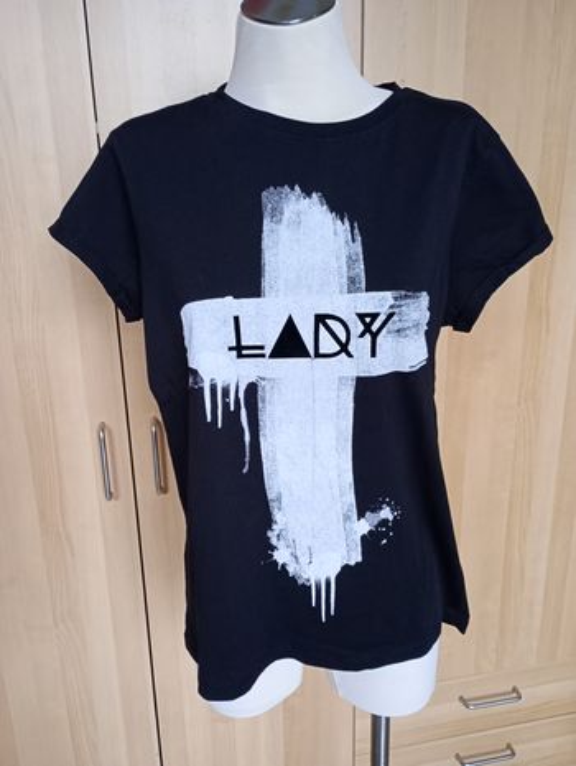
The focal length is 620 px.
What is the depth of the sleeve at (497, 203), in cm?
70.5
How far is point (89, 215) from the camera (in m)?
0.64
